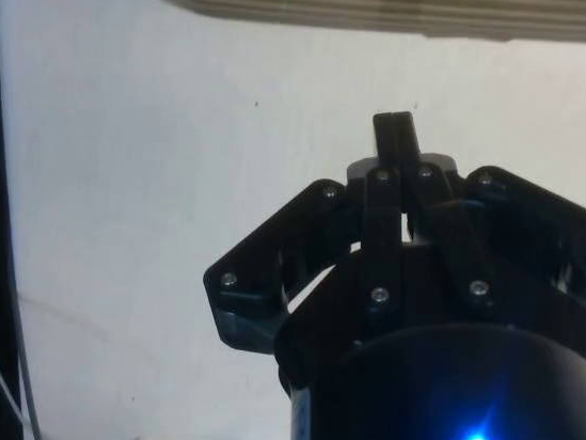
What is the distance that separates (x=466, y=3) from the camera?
260 millimetres

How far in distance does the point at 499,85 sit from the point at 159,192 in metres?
0.274

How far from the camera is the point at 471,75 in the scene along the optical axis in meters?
0.461

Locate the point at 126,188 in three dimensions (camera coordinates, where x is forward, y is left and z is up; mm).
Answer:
(529, 135, 25)

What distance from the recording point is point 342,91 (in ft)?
1.543

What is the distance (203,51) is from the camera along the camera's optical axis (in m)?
0.454

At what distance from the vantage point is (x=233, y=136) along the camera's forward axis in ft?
1.628

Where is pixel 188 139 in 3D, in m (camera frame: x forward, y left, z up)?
(0.499, 0.080, 0.061)

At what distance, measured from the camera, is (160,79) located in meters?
0.468

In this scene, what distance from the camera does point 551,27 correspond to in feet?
0.862

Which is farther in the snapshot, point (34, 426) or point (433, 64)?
point (34, 426)

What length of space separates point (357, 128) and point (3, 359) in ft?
1.457

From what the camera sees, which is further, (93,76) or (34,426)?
(34,426)

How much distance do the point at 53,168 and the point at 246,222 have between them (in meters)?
0.158

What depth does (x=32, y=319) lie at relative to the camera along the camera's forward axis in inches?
24.95

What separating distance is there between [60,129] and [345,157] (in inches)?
8.54

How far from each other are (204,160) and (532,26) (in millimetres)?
299

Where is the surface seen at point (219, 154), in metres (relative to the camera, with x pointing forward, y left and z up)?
(0.507, 0.057, 0.051)

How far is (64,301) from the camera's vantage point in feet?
2.022

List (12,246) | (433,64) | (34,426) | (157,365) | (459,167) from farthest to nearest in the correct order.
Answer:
1. (34,426)
2. (157,365)
3. (12,246)
4. (459,167)
5. (433,64)

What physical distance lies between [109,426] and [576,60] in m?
0.616

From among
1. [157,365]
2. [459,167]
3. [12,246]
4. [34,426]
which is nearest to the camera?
[459,167]

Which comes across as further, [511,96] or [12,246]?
[12,246]
